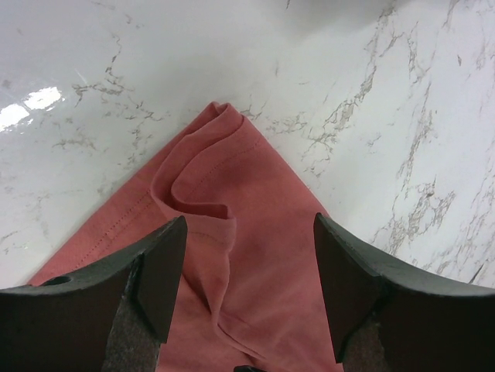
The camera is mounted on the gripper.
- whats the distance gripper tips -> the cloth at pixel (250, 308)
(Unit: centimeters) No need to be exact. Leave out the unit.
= 11
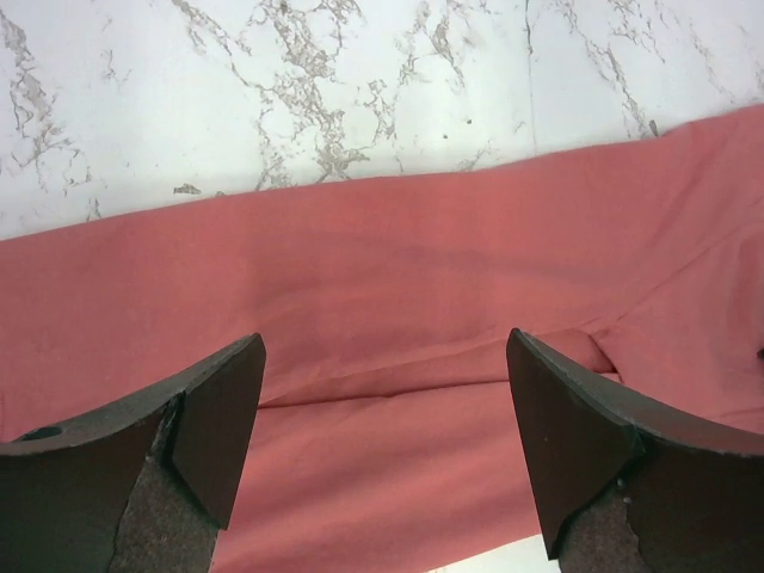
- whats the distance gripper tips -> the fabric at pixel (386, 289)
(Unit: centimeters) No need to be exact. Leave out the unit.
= 15
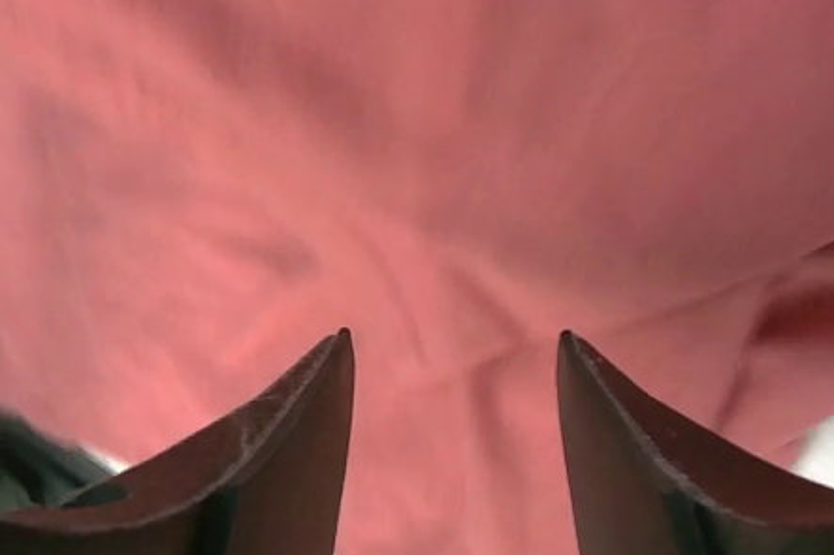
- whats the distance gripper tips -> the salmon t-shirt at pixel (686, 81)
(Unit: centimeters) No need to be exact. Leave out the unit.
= 8
